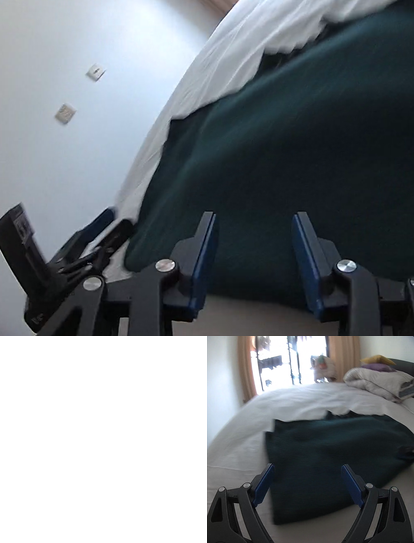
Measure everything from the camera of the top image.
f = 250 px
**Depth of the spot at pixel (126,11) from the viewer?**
159.9 cm

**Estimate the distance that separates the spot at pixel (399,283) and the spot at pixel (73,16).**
199.4 cm

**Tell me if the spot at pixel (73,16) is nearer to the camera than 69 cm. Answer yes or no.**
no

